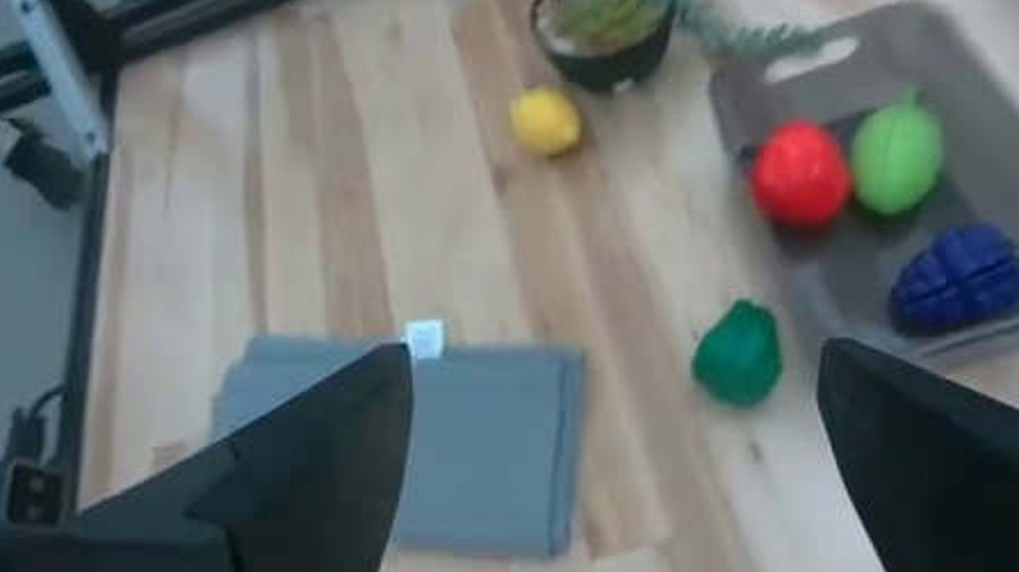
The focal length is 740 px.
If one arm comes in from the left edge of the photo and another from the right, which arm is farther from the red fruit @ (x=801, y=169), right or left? left
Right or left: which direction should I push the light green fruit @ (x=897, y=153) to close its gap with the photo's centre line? left
